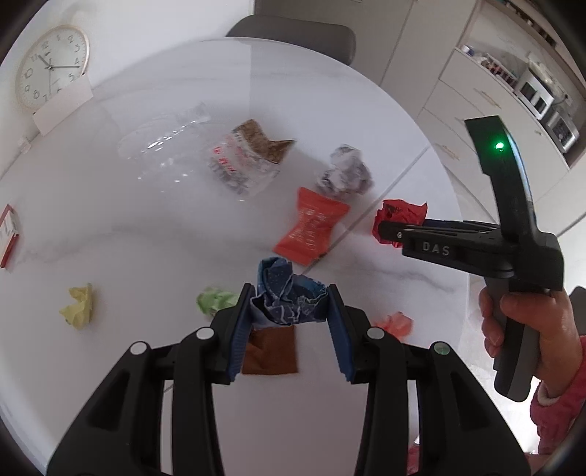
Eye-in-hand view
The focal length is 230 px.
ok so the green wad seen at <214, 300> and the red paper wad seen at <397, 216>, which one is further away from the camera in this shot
red paper wad

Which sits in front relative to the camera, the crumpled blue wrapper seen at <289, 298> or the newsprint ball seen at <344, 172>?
crumpled blue wrapper

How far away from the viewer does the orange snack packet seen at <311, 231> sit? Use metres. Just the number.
0.211

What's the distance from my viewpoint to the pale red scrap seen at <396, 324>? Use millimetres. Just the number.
181

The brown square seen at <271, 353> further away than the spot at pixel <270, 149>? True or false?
False.

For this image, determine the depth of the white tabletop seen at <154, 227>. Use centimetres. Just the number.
21.3

